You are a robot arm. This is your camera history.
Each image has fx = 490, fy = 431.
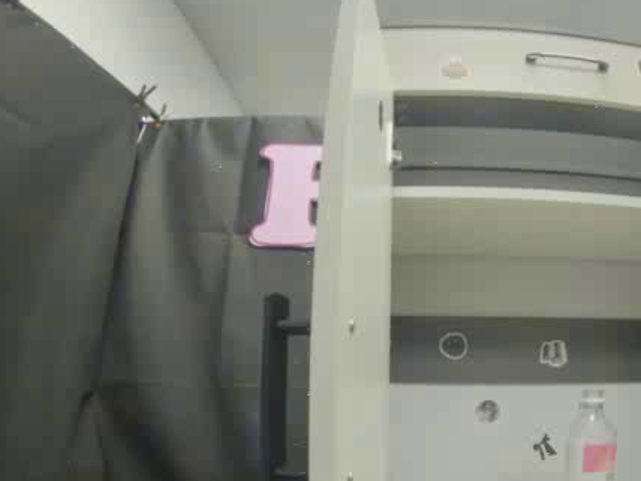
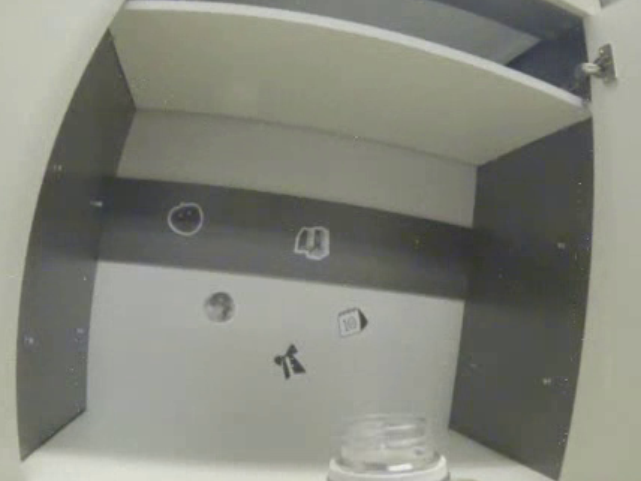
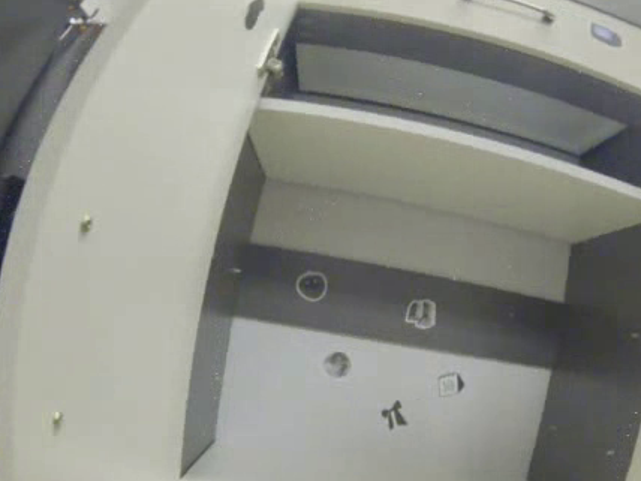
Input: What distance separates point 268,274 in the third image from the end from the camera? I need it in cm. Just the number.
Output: 110.0
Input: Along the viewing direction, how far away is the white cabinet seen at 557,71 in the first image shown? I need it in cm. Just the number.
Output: 58.5
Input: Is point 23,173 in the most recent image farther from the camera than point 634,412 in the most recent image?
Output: Yes.
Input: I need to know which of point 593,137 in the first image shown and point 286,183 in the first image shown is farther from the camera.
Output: point 286,183 in the first image shown
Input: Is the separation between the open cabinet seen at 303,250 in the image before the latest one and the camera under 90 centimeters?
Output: Yes.
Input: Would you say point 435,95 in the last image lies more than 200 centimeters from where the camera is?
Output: No.
